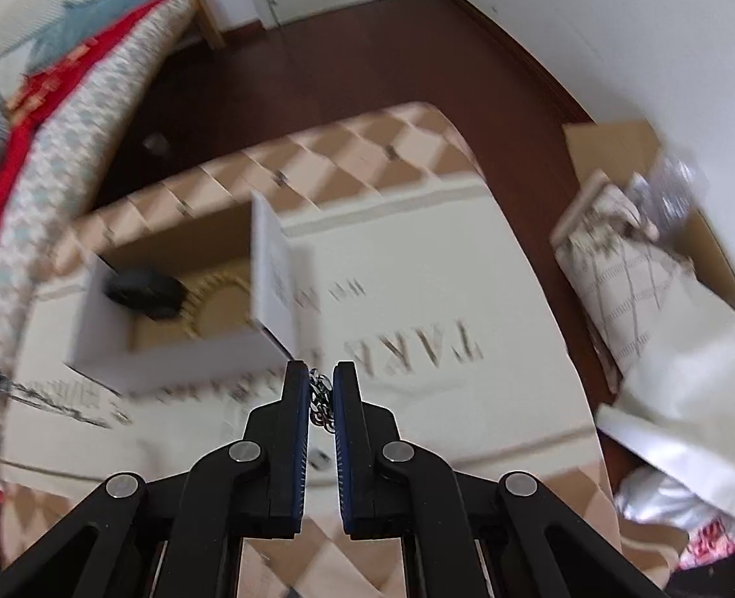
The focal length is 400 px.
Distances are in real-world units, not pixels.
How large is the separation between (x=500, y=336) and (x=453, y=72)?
125.5 cm

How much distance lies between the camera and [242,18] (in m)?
1.68

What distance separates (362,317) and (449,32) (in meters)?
1.60

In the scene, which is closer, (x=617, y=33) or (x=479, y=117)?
(x=617, y=33)

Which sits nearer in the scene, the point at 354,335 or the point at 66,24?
the point at 354,335

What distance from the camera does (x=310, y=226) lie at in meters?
0.37

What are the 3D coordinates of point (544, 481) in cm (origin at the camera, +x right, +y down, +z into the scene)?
(12.0, 12.1, 22.6)

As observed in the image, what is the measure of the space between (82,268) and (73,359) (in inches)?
8.38

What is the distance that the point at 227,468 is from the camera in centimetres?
6.7

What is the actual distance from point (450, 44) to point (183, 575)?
1.69 metres

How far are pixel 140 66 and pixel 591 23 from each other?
122.3cm

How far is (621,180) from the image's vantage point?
60.9 centimetres

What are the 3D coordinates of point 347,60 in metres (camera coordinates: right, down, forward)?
(-0.059, -0.944, 1.382)

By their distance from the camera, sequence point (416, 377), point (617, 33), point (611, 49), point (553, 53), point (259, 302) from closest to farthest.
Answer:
point (259, 302), point (416, 377), point (617, 33), point (611, 49), point (553, 53)

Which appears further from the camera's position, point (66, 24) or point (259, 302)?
point (66, 24)

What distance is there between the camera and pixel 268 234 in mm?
291

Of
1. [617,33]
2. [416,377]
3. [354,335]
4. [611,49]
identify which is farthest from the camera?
[611,49]

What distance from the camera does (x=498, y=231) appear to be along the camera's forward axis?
0.33 meters

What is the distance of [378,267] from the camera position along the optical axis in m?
0.33

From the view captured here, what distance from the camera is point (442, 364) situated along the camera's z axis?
0.28m

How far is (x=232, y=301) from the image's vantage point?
33.8 cm

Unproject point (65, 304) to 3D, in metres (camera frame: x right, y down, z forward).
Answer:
(-0.366, 0.013, 0.385)

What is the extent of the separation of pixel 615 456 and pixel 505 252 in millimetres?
524
